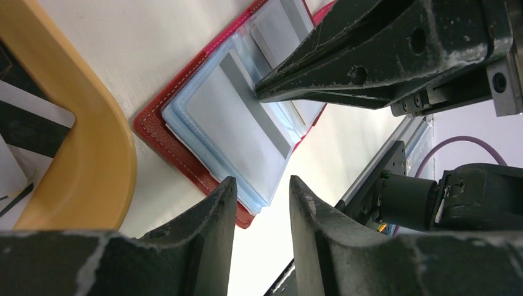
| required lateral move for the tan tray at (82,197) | Left. |
